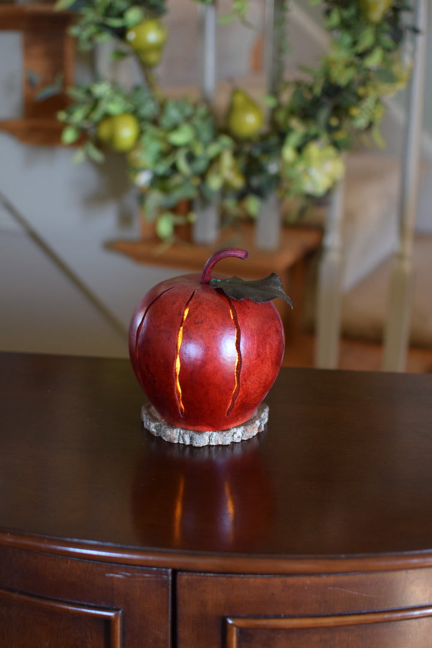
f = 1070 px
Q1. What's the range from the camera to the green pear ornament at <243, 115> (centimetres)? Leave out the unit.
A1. 163.8

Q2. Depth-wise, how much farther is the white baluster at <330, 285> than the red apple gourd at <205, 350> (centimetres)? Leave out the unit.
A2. 89.8

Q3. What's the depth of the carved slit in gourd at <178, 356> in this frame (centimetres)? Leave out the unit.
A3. 98.3

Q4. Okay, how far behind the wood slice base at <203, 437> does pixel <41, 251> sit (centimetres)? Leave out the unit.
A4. 96.4

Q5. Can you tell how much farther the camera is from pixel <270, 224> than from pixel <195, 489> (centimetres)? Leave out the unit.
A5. 86.5

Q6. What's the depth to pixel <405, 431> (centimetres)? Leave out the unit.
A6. 105.7

